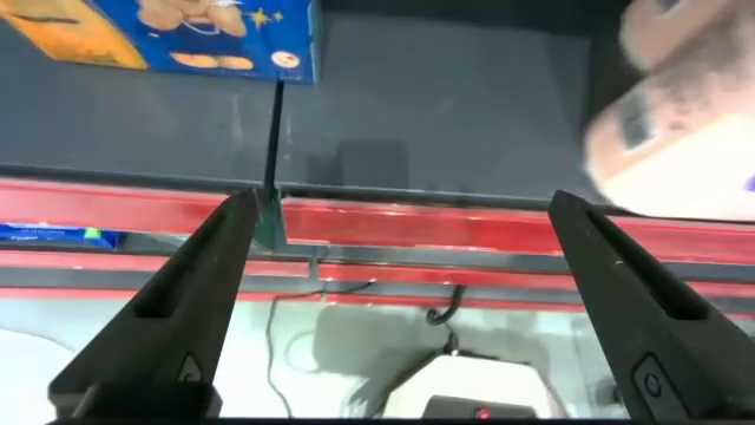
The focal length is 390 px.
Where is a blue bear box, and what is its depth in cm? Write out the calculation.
Pixel: (177, 30)
Edges: (30, 41), (314, 41)
Size in pixels = 314 - 30 = 284 px
Actual size: about 16.4 cm
Distance from the camera = focal length * actual size / size in pixels = 390 * 16.4 / 284 = 22.5 cm
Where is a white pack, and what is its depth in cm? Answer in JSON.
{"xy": [684, 130], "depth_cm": 19.4}
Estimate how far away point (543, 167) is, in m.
0.26
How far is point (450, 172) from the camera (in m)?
0.25
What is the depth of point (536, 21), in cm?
29.0
